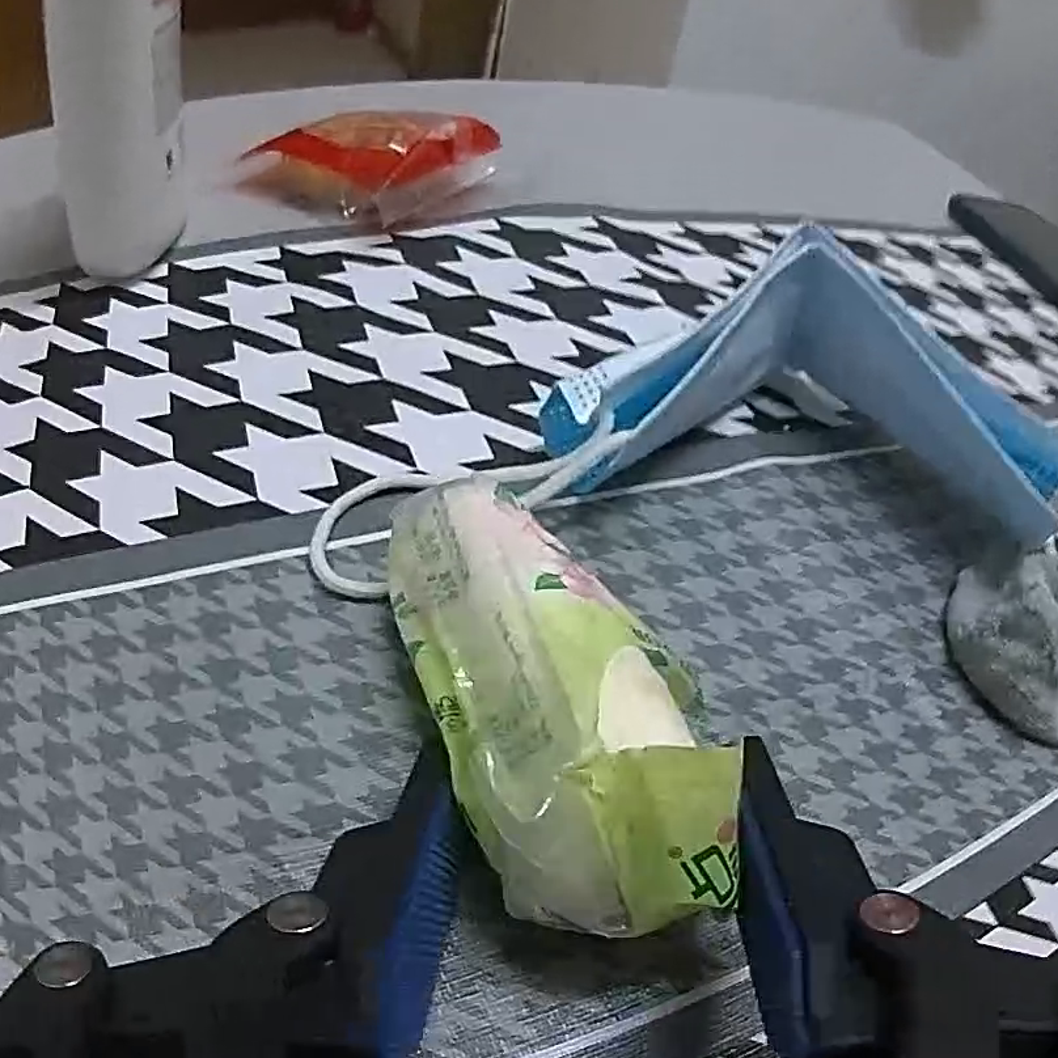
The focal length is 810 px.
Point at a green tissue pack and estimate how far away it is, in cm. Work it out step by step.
Position in the image: (529, 661)
Endpoints: (441, 744), (679, 664)
Size in pixels = √((679 - 441)² + (744 - 664)²) = 251 px
Actual size ≈ 3.6 cm
Distance from the camera = focal length × actual size / size in pixels = 810 × 3.6 / 251 = 11.6 cm
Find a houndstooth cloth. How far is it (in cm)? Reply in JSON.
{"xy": [127, 371], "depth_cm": 18.2}
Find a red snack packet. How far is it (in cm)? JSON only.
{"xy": [376, 156], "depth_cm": 23.5}
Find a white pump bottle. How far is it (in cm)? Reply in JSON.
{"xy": [114, 21], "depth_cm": 14.7}
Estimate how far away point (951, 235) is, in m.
0.352
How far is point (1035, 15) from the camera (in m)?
1.209
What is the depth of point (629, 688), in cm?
10.8
